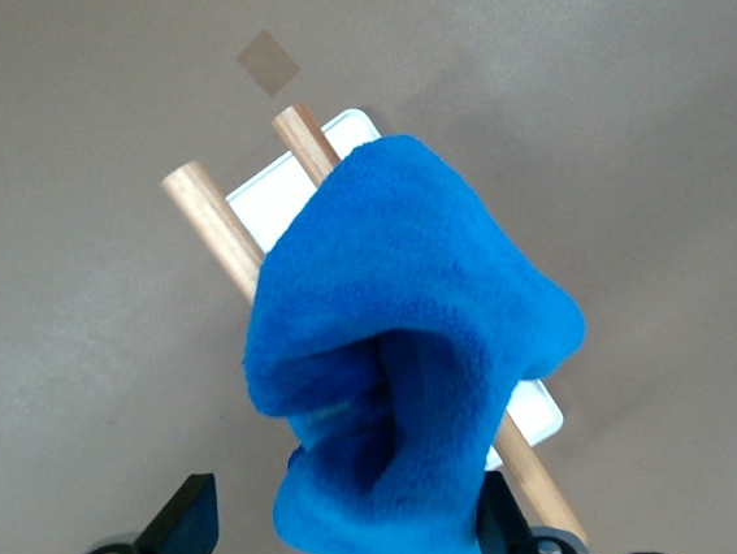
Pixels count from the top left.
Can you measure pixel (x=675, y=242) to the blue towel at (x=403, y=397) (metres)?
0.249 m
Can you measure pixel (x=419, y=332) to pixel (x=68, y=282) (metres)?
0.277 m
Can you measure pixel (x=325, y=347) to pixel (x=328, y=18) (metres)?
0.224 m
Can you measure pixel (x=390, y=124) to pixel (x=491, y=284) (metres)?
0.193 m
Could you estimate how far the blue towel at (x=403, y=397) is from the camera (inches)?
5.7 in
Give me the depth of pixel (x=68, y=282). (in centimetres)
32.2 cm
